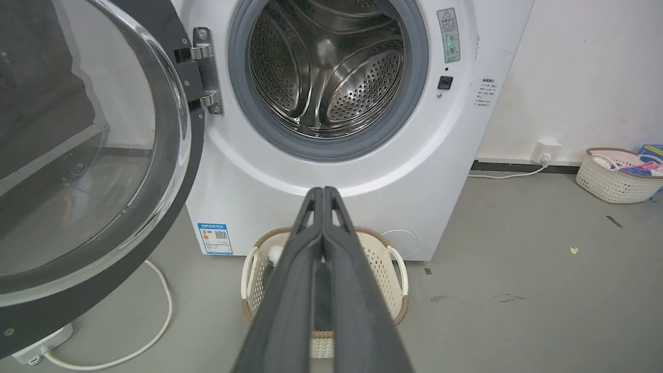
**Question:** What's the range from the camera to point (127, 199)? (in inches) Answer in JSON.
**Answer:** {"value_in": 13.1}

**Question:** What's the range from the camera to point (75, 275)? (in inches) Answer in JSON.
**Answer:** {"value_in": 8.9}

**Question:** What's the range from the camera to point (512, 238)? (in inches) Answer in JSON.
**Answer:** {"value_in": 31.4}

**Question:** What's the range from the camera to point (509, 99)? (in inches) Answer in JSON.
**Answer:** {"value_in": 37.8}

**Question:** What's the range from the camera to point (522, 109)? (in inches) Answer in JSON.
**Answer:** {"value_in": 38.7}

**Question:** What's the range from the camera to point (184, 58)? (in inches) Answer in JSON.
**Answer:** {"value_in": 14.6}

